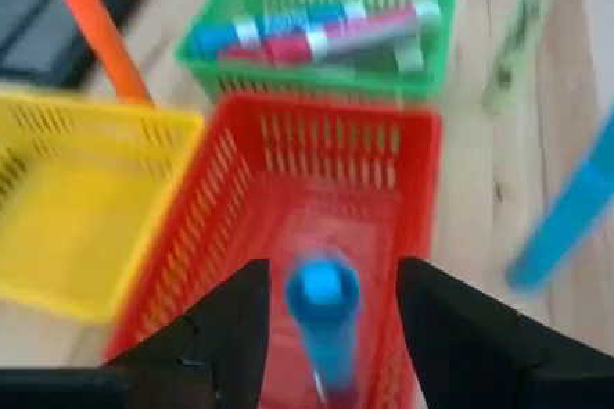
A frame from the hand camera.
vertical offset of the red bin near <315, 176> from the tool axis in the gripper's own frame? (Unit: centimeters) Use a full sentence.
The up/down move of the end effector in its own frame that lines it up with the red bin near <315, 176> is 2.1 cm down.
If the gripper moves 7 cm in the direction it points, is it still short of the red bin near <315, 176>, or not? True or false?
True
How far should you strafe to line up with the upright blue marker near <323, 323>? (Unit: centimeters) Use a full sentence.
The sideways correction needed to align the end effector with the upright blue marker near <323, 323> is 0.4 cm left.
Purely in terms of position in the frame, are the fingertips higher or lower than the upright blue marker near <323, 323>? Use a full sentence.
In the frame, the fingertips appear higher than the upright blue marker near <323, 323>.
